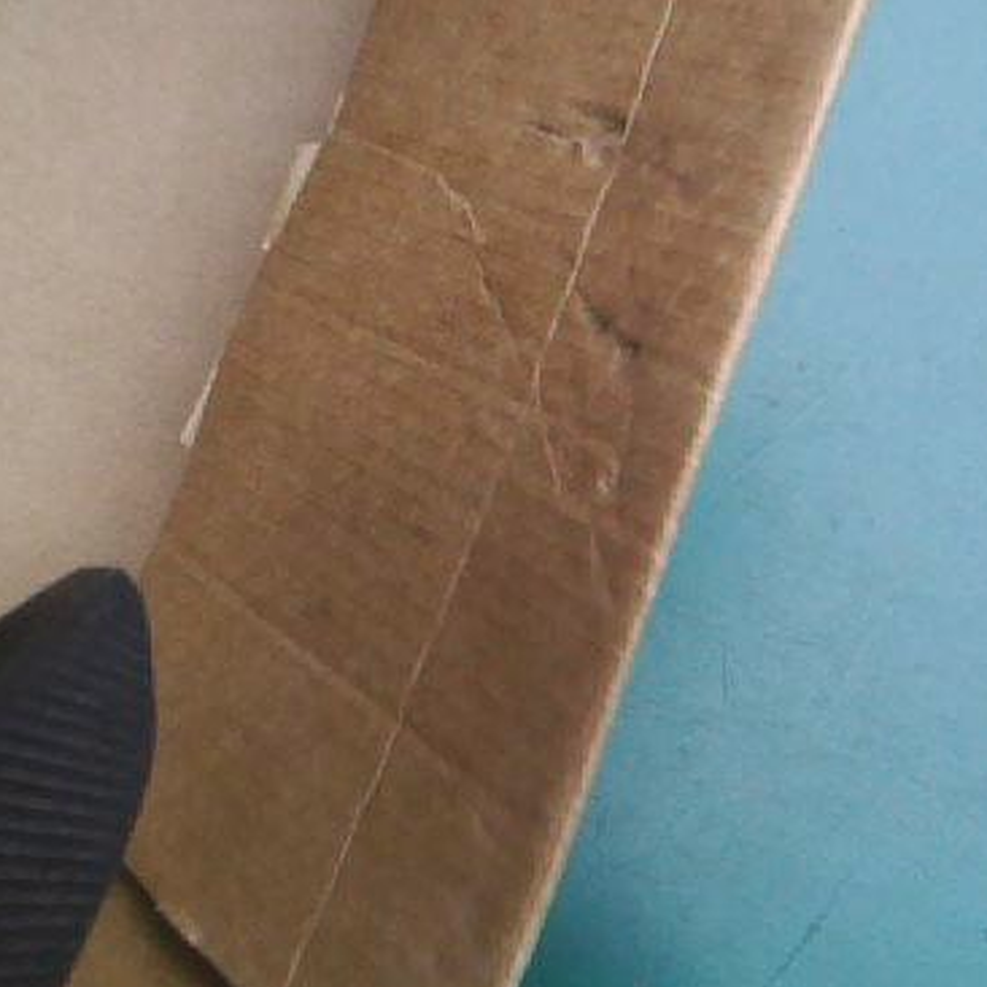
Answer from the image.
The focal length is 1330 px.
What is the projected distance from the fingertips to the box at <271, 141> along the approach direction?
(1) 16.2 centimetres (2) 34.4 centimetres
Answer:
(1)
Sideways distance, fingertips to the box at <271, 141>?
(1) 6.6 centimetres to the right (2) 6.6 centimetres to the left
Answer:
(2)
